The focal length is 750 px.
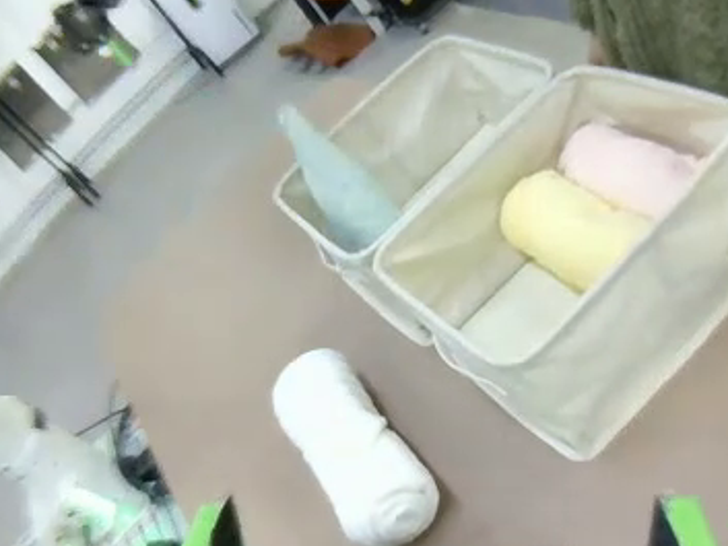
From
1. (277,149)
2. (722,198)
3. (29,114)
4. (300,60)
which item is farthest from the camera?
(29,114)

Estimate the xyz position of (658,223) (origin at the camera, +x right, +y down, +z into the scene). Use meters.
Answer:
(0.204, -0.036, 0.495)

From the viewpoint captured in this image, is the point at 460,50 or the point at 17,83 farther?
the point at 17,83

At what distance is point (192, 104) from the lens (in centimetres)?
421.4

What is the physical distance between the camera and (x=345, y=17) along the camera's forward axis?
3.69 metres

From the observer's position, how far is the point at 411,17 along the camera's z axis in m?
3.19

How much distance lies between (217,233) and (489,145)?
59.2 centimetres

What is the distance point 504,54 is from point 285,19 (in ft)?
12.35

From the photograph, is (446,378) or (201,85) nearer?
(446,378)

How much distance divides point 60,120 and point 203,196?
4.784 ft

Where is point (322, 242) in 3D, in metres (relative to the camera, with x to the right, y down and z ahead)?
(-0.040, -0.030, 0.715)

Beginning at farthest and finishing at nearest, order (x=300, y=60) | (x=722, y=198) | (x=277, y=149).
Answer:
(x=300, y=60) > (x=277, y=149) > (x=722, y=198)

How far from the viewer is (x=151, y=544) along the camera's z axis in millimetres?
997

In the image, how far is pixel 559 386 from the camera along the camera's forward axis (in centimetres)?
51.1

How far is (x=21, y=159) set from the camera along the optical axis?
13.511ft

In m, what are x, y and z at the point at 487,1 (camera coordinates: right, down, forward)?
(0.515, -1.182, 3.072)

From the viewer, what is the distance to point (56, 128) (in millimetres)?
4175

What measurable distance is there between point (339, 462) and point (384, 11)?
121.71 inches

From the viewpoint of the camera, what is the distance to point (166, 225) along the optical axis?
11.149ft

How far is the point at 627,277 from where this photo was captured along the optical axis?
19.61 inches

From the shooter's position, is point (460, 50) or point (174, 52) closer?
point (460, 50)

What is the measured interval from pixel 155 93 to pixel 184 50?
314 mm

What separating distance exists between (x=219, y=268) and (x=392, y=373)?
0.41 metres
